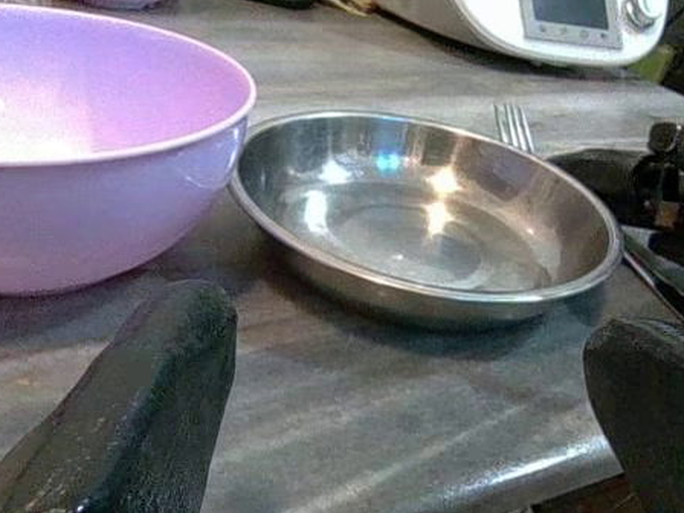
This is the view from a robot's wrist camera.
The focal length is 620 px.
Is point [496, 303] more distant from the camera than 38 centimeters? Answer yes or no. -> no
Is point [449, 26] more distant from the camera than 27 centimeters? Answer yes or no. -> yes
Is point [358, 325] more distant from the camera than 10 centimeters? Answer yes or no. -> yes
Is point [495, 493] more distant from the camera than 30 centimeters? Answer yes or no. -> no
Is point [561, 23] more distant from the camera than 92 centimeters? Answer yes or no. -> no
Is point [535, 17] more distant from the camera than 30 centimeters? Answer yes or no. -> yes
